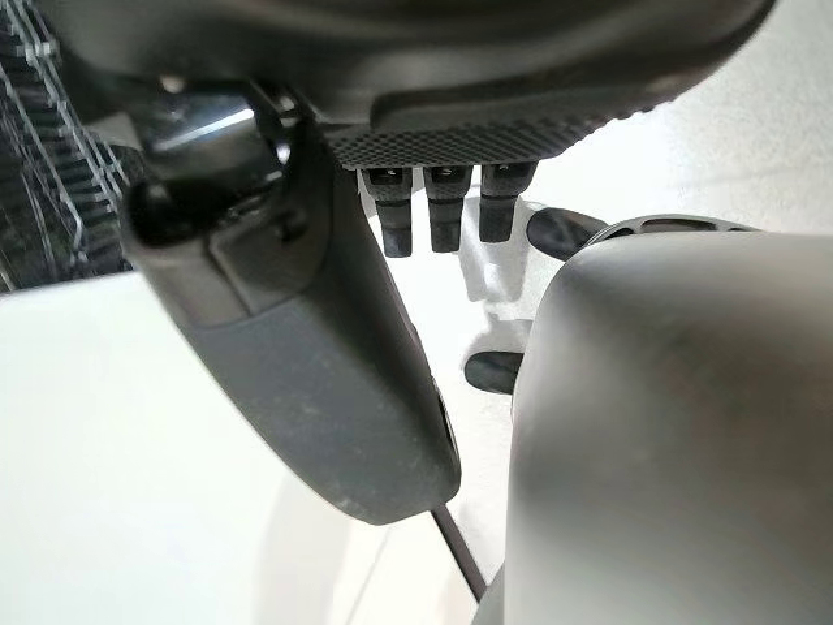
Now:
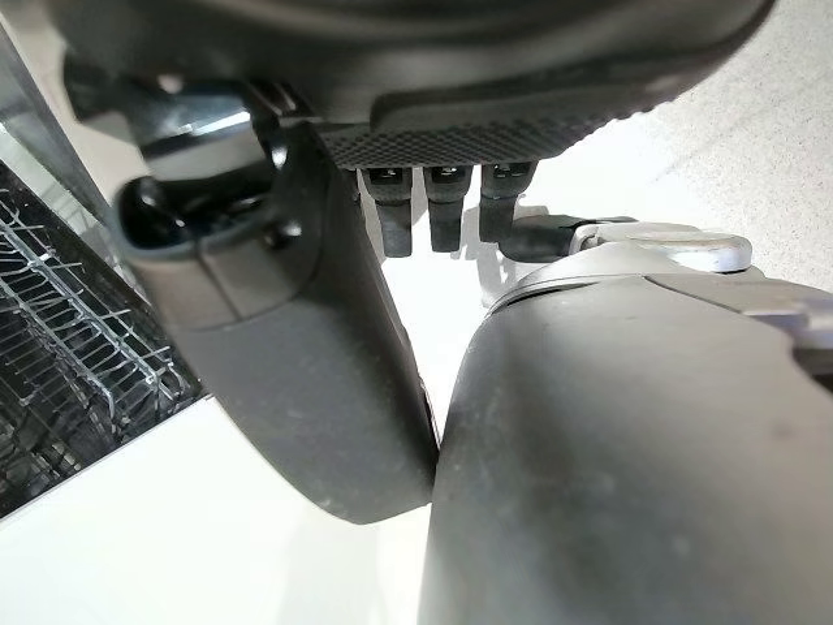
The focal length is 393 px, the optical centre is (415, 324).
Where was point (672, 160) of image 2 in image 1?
[731, 209]
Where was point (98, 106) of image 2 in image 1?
on the gripper
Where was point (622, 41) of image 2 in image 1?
on the gripper
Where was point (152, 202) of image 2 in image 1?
on the gripper
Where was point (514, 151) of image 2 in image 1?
on the gripper
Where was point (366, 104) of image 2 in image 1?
on the gripper
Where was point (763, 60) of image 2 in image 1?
out of view
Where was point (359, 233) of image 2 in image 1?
on the gripper
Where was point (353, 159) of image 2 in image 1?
on the gripper
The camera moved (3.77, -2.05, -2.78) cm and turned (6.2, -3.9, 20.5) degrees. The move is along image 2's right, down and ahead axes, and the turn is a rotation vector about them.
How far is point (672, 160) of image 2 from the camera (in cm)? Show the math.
Same point in image 1: (731, 209)
Lens distortion: small
Without the rotation = (731, 209) rotated by (-6.2, 3.9, -20.5) degrees = (708, 140)
Shift in x = 708 − 672 = 36 px
Pixels from centre = 708 − 415 = 293 px
Depth = (focal length × move right − pixels from centre × move ahead) / shift = (393 × 3.77 − 293 × (-2.78)) / 36 = (1481.61 − (-814.54)) / 36 = 2296.15 / 36 = 63.8 cm
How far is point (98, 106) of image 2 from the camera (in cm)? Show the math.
Same point in image 1: it moves with the camera, so can't triangulate
Depth ≈ 4.4 cm
